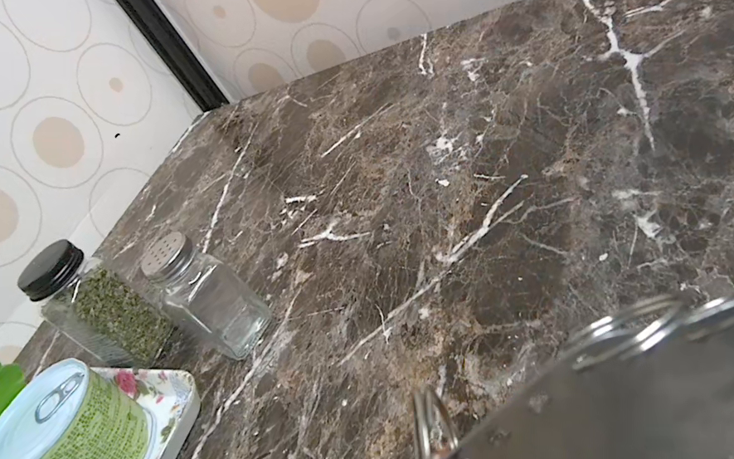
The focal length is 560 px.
By how much does the camera's distance to point <264, 303> exceed its distance to point <309, 420>? 3.0 in
Relative to the camera, is point <533, 355> nearer than point <59, 402>? (yes/no) Yes
Camera-to-point <697, 99> range? 13.5 in
Need to know if point <302, 331> is further from the camera than point <186, 163>. (yes/no) No
dist point <533, 355> to point <186, 163>? 21.6 in
